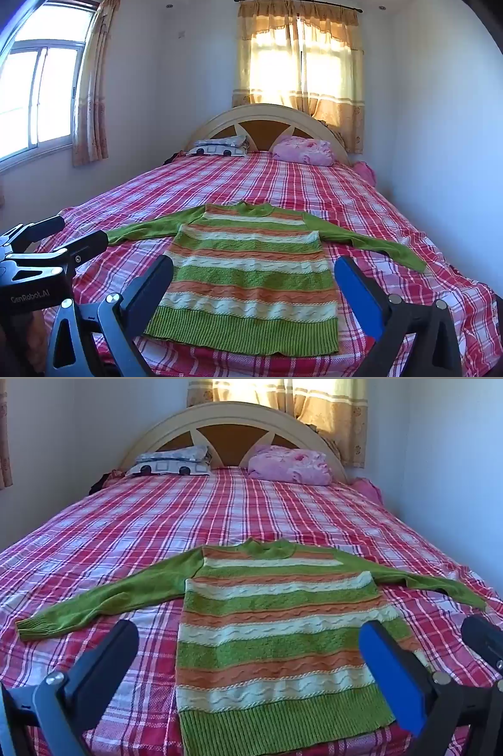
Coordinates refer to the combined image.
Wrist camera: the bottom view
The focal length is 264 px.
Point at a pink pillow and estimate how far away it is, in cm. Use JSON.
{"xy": [292, 465], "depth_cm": 163.6}
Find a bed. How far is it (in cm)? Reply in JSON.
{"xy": [82, 545], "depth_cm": 66.5}
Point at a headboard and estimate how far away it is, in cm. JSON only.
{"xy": [229, 425], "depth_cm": 188.1}
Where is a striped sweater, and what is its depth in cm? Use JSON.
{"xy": [276, 640], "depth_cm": 38.5}
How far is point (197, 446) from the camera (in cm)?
187.2
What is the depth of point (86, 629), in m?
0.37
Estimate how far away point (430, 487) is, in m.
1.75
